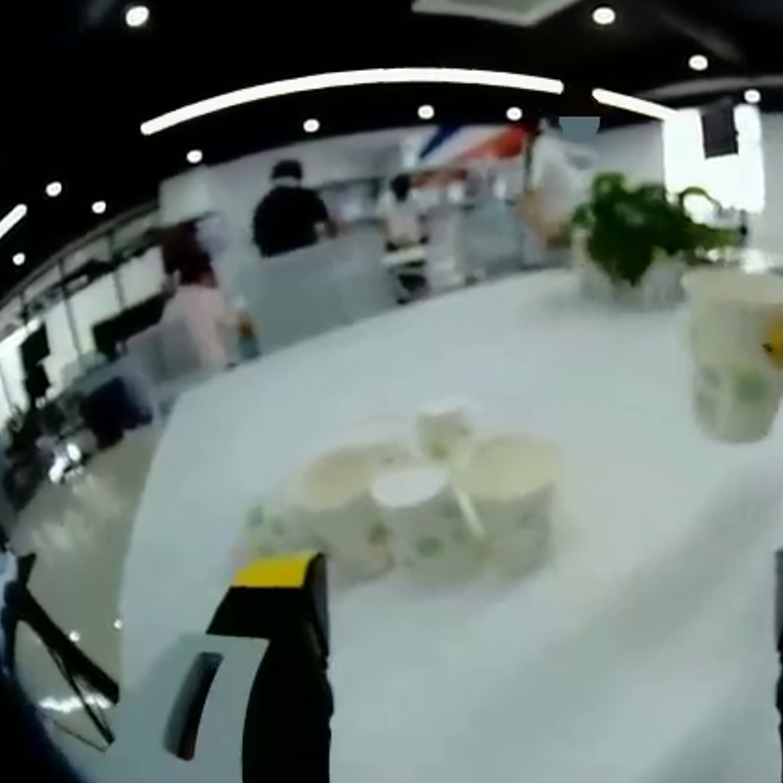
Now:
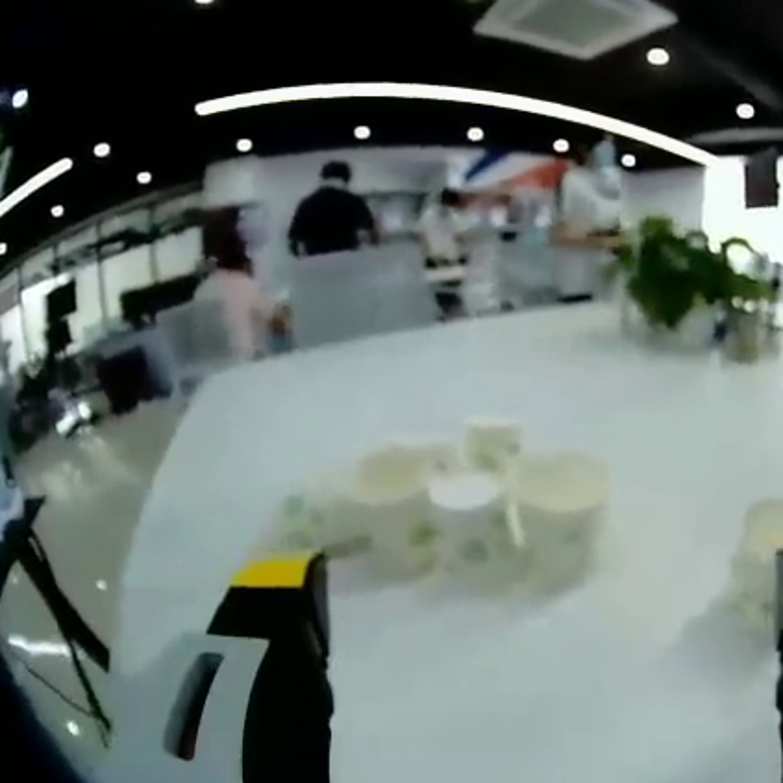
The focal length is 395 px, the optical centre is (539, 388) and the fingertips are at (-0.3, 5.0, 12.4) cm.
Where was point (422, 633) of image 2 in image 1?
[388, 634]
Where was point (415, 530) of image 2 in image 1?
[371, 529]
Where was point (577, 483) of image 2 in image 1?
[522, 466]
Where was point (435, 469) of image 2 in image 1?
[384, 465]
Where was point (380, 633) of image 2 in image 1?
[347, 635]
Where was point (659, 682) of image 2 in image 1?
[628, 668]
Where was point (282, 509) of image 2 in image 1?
[246, 521]
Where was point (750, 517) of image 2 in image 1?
[716, 483]
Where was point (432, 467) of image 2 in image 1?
[379, 464]
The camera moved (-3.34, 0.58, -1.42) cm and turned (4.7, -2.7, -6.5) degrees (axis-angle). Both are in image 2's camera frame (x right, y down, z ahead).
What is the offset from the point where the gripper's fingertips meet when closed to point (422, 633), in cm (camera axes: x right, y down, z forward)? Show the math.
In image 1: (388, 634)
Lens distortion: too large to triangulate
Depth by eye ≈ 22.5 cm
Right of the camera ≈ -8.0 cm
Down from the camera ≈ 16.9 cm
Offset = (right, down, depth) - fingertips = (-8.0, 16.9, 22.5) - (-0.3, 5.0, 12.4) = (-7.7, 11.9, 10.1) cm
Would closing now pinch that exact spot? no
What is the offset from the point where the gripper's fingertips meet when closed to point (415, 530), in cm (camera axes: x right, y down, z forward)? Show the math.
In image 1: (371, 529)
Lens distortion: too large to triangulate
Depth by eye ≈ 26.3 cm
Right of the camera ≈ -9.0 cm
Down from the camera ≈ 10.3 cm
Offset = (right, down, depth) - fingertips = (-9.0, 10.3, 26.3) - (-0.3, 5.0, 12.4) = (-8.7, 5.3, 13.9) cm
Would closing now pinch that exact spot? no
